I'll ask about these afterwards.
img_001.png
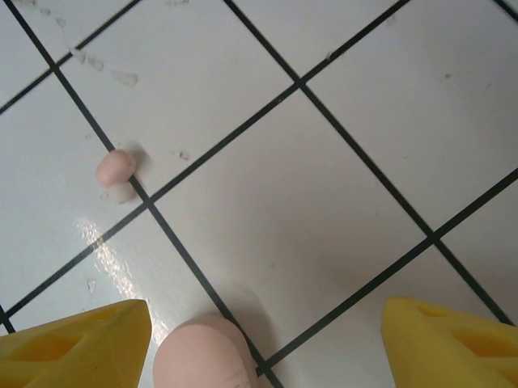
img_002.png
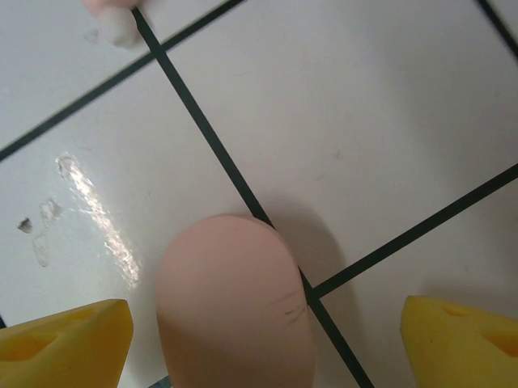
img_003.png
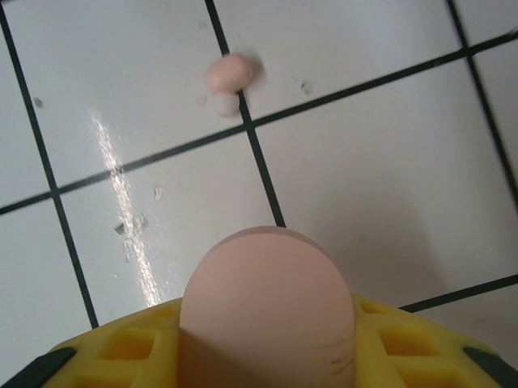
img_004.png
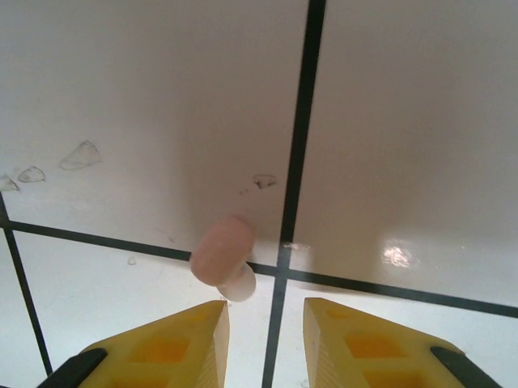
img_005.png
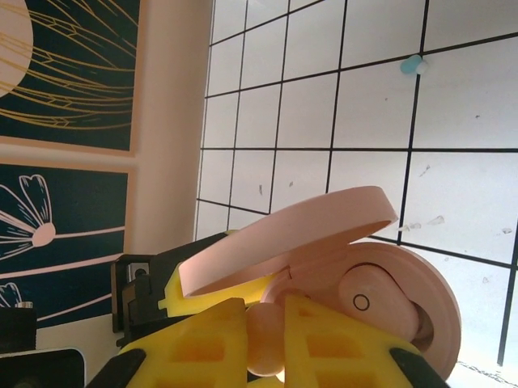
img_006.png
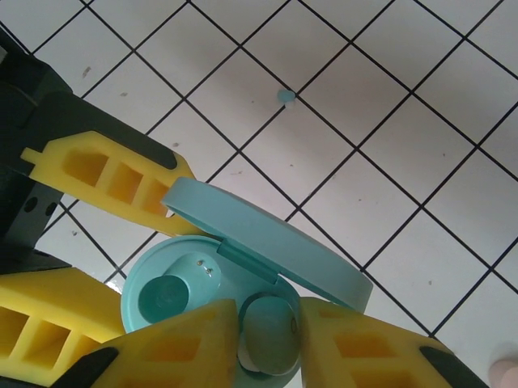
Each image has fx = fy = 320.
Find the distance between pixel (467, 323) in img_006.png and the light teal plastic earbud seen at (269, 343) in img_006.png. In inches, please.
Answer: 14.1 inches
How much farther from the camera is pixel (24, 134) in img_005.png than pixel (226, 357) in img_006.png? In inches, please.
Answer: 17.0 inches
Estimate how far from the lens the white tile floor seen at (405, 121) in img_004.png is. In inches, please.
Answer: 3.0 inches
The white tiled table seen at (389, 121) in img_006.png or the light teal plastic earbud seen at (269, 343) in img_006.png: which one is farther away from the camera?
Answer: the white tiled table
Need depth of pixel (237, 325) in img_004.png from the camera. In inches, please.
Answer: 4.5 inches
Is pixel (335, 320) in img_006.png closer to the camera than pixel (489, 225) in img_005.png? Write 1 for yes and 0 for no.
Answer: 1
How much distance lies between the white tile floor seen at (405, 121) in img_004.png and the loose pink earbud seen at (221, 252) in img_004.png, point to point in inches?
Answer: 2.4 inches
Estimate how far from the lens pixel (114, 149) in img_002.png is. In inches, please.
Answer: 4.4 inches
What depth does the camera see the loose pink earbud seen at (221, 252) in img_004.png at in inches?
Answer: 3.7 inches
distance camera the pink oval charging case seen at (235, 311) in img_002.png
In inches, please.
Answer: 3.4 inches
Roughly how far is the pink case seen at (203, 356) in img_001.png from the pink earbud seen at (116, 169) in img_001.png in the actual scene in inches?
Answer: 3.8 inches
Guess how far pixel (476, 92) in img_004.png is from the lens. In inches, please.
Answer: 2.8 inches
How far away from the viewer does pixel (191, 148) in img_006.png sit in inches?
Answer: 15.5 inches
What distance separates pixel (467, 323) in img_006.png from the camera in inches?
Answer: 13.5 inches
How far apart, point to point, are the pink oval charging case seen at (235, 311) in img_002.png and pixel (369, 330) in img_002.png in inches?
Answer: 1.9 inches
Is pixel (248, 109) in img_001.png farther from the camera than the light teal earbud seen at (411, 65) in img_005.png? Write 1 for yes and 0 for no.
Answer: 0
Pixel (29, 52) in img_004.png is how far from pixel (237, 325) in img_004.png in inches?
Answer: 4.1 inches
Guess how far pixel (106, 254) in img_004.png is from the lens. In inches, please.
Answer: 4.4 inches
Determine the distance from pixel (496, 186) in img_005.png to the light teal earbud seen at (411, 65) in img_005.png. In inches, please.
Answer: 5.8 inches
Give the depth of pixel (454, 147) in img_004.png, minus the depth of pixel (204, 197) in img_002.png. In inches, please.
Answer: -1.3 inches
